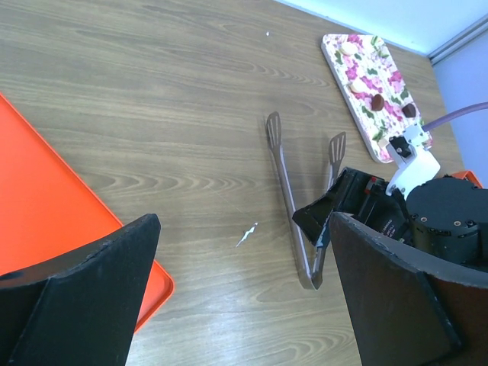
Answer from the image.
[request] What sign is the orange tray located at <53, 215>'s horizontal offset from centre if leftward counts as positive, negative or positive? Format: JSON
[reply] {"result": "positive"}
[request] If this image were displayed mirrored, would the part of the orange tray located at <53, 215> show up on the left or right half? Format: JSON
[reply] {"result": "right"}
